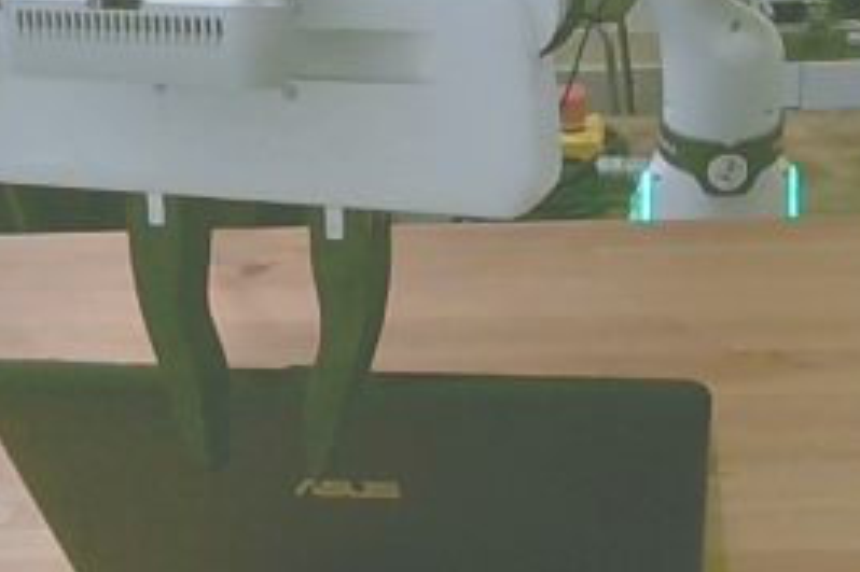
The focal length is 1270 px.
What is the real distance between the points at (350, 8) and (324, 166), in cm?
4.8
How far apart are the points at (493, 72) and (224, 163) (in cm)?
9.2
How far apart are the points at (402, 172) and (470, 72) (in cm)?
3.7
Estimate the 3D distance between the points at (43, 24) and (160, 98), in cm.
4.6
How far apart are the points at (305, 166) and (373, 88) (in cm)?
3.3
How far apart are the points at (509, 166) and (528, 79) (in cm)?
2.6
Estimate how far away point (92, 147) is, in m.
0.403
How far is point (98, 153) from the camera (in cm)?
40.2
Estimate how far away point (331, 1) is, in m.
0.368
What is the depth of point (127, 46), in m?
0.393
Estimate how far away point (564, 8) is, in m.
0.367
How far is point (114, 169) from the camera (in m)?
0.403
